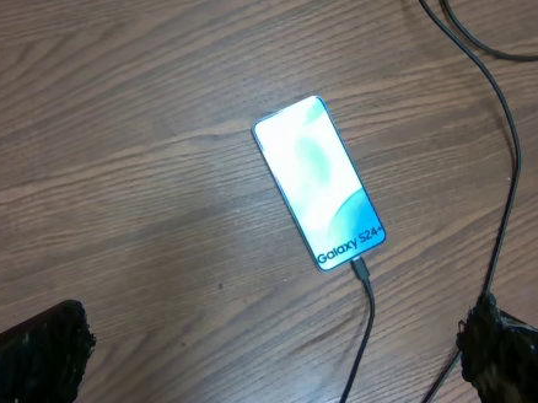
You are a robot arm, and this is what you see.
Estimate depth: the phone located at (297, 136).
Maybe 384 millimeters.
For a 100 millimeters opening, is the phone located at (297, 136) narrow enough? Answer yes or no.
Yes.
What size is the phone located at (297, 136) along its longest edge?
158 millimeters or so.
